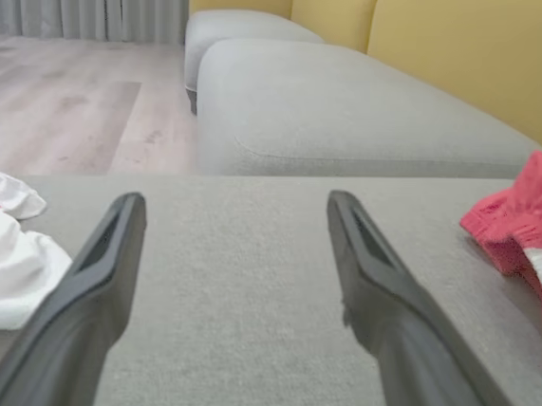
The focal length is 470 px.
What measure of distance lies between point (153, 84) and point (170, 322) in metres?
2.178

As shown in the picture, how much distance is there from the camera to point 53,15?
10.611ft

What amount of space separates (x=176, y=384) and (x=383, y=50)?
149.9 centimetres

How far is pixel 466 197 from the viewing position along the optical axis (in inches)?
18.51

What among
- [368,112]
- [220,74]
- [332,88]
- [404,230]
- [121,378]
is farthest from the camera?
[220,74]

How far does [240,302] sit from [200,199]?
14.8 centimetres

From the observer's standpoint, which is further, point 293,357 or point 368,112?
point 368,112

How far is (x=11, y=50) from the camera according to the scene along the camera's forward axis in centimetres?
269.4

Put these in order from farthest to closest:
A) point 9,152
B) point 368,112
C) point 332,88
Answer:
1. point 9,152
2. point 332,88
3. point 368,112

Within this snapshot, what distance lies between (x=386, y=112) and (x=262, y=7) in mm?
2146

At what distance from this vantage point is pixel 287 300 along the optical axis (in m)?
0.296

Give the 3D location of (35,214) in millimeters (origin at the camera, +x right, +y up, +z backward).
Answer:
(-191, -10, -364)

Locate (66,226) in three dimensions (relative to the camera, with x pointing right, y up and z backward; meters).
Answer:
(-0.159, -0.018, -0.353)

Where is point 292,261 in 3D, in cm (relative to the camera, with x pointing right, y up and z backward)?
(1.5, -4.1, -33.3)

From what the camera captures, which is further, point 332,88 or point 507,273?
point 332,88

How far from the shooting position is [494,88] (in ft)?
3.294

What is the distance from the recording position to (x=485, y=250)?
0.368m

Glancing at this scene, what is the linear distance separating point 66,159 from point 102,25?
7.884 ft

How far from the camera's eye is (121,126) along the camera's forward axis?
1.677 metres

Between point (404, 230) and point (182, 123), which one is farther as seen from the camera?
point (182, 123)

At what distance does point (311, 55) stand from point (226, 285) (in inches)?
43.46

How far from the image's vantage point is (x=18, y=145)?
4.638 feet

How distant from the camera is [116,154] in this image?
144.2 centimetres
